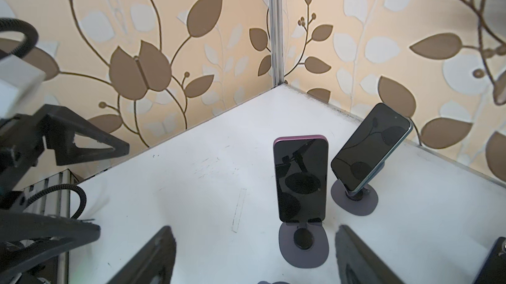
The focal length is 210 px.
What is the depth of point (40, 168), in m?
0.52
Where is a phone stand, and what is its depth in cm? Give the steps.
Position in the image: (302, 237)
Opposite edges: (279, 245), (328, 245)
Size in pixels = 328 − 279 = 49 px
Actual size ≈ 8.3 cm
Distance = focal length × actual size / size in pixels = 210 × 8.3 / 49 = 35.6 cm
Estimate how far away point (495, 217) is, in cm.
36.0
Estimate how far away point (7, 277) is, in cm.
15.1
